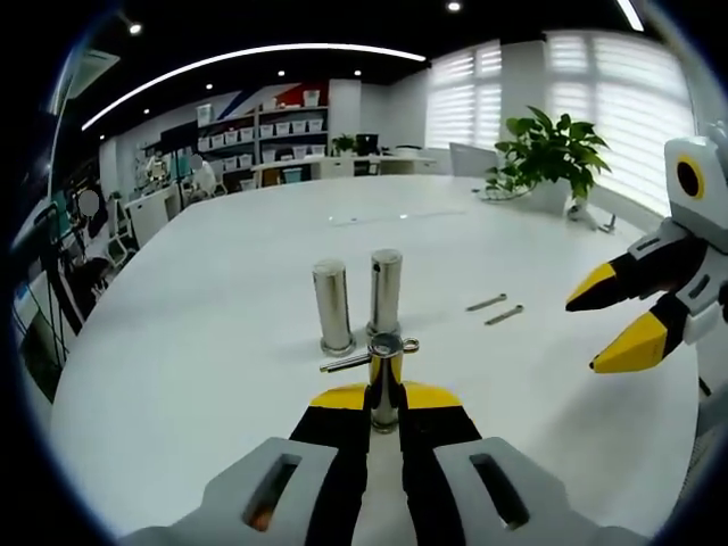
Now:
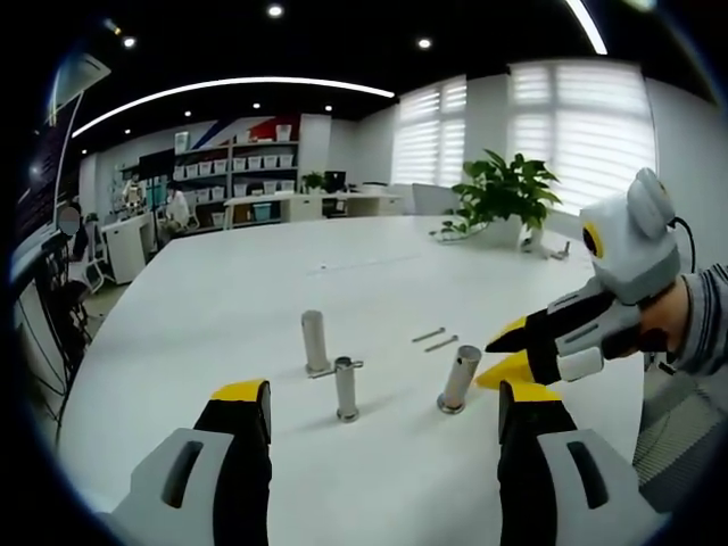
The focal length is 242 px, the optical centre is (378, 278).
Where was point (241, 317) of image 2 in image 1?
[248, 276]
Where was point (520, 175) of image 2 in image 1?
[566, 138]
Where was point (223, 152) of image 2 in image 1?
[249, 121]
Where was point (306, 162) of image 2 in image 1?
[336, 126]
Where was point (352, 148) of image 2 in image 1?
[383, 112]
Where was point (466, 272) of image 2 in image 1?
[518, 233]
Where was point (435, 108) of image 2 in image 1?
[469, 72]
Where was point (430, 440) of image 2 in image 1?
hidden
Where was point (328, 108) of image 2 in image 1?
[357, 73]
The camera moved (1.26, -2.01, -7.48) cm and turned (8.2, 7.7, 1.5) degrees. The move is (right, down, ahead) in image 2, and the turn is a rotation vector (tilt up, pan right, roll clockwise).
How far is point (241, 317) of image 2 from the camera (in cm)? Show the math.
Match in image 1: (248, 276)
Lens distortion: too large to triangulate
Depth by eye ≈ 30.0 cm
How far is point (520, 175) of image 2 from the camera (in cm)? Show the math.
Match in image 1: (566, 138)
Lens distortion: too large to triangulate
Depth by eye ≈ 73.0 cm
